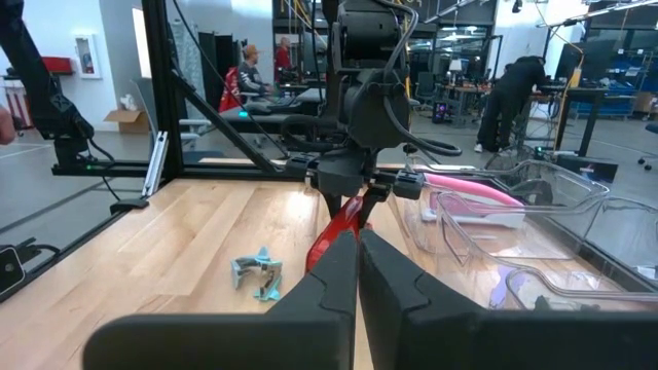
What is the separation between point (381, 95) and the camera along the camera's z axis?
1.053ft

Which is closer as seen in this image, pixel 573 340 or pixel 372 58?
pixel 573 340

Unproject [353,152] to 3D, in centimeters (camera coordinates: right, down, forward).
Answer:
(3.0, -4.1, 39.0)

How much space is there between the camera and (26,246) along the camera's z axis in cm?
39.8

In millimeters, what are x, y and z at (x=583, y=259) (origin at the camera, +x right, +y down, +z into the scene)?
(363, 102, 468)

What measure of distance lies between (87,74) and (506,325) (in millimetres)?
6146

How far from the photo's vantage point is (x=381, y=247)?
0.090 meters

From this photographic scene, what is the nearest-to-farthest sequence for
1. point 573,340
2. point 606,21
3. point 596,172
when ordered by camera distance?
point 573,340 → point 596,172 → point 606,21

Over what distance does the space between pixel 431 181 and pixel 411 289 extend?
523mm

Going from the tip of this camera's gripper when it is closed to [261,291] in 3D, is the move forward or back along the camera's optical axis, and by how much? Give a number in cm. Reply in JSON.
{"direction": "forward", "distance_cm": 27.5}

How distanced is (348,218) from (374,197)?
1.85 inches

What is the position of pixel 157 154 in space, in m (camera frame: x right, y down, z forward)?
(-0.357, -0.069, 0.702)

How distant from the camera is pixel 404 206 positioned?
2.103ft

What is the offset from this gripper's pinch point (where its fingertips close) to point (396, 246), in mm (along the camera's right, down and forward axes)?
(93, 69, 389)

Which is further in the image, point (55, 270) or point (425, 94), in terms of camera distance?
point (425, 94)

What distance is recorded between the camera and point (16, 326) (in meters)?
0.327

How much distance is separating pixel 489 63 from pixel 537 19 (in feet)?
2.530

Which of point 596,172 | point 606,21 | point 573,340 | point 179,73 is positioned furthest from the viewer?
point 606,21

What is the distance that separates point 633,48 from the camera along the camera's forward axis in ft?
15.092

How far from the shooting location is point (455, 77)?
5075 mm

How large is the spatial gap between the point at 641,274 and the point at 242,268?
482 mm

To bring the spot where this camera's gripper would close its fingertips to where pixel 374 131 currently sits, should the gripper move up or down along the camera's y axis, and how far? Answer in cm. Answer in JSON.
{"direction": "up", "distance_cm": 7.5}

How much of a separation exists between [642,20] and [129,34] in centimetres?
714.7

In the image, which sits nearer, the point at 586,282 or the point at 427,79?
the point at 586,282

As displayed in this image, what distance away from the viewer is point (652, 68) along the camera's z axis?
458.3cm

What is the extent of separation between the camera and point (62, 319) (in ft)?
1.108

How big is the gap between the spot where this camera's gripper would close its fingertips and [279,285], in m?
0.315
